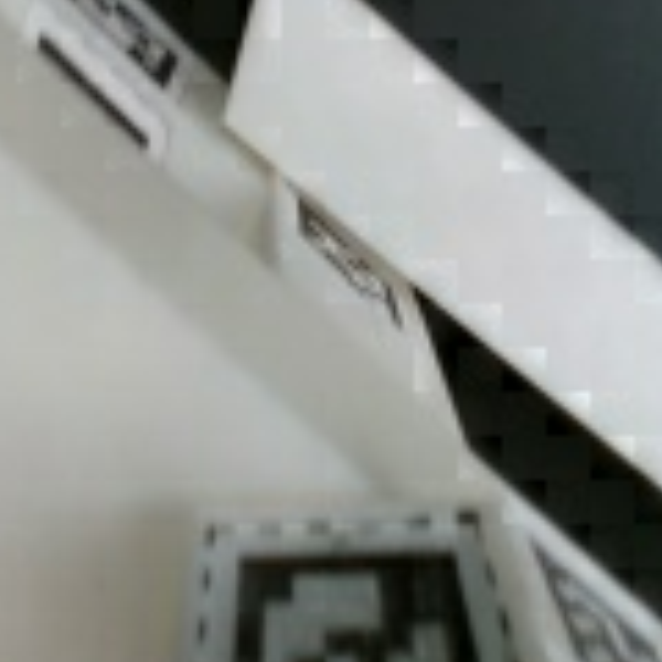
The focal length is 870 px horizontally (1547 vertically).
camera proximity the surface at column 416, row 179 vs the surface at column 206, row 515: surface at column 206, row 515
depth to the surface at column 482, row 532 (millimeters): 79
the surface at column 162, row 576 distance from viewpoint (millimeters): 89
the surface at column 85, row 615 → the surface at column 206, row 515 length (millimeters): 15
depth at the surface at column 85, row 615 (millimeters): 89
